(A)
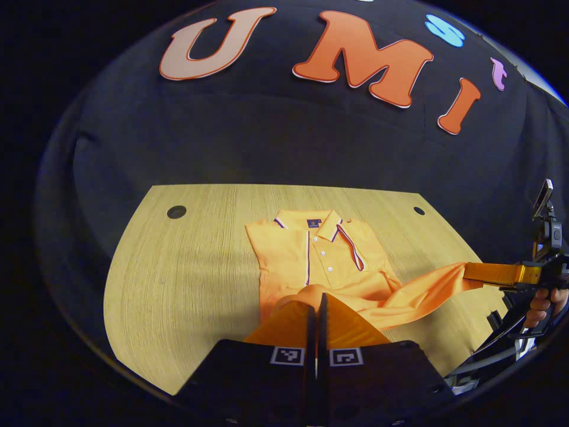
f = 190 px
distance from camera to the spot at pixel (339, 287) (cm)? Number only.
34.0
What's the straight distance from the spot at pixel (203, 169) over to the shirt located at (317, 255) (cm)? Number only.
42.0
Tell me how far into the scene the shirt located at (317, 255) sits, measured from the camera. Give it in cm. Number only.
41.1
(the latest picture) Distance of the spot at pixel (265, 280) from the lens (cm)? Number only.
34.9
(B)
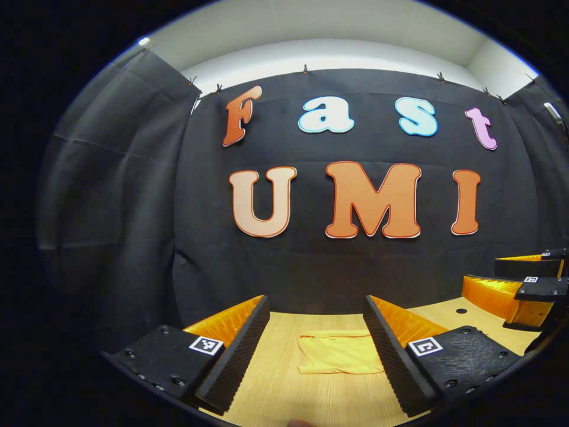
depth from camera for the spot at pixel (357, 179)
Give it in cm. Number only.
65.6
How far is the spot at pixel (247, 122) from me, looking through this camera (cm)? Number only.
78.1
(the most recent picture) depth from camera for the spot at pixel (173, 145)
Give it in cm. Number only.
86.8
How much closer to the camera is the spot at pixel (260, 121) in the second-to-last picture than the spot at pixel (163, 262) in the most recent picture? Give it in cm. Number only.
34.1
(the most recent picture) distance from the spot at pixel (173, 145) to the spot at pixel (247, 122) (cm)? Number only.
45.4
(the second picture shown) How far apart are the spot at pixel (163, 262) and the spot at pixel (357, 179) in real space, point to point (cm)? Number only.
98.2
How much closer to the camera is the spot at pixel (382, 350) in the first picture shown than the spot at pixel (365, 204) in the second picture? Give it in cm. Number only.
59.4
